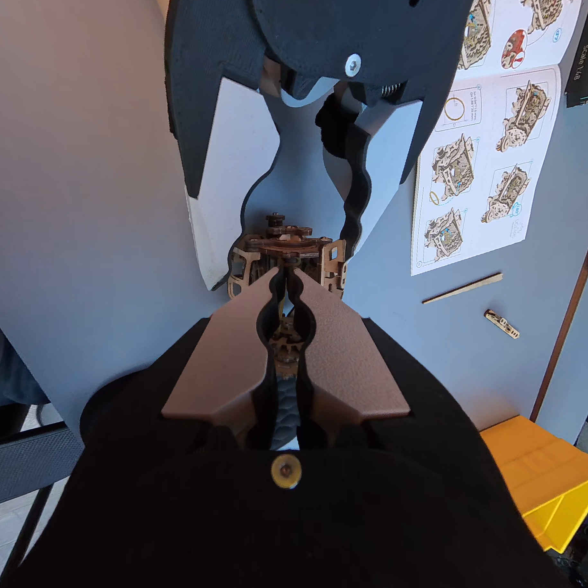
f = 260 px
Q1. Looking at this photo, what's the depth of the model at column 282, row 246?
A1. 14.4 cm.

Q2. Less than 38 cm between the lens and the stick at column 462, row 288? Return a boolean.
A2. True

Q3. Depth reading at point column 578, row 32?
A3. 21.4 cm.

Q4. At what distance from the camera does point column 16, row 547 appear?
A4. 59.0 cm.

Q5. quick check: point column 499, row 29 or point column 229, row 138 closer to cam?
A5. Point column 229, row 138.

Q6. What's the depth to point column 90, row 405?
A6. 19.3 cm.

Q7. Less than 4 cm between the lens and point column 226, row 64? Return a boolean.
A7. False

Q8. i need the depth for point column 418, row 55
A8. 8.9 cm.

